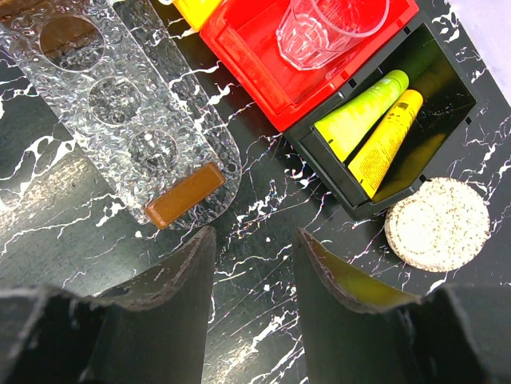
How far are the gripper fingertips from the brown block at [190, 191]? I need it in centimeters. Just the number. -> 9.4
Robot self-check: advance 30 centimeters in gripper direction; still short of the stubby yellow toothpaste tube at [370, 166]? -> No
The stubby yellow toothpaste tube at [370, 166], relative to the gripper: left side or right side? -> right
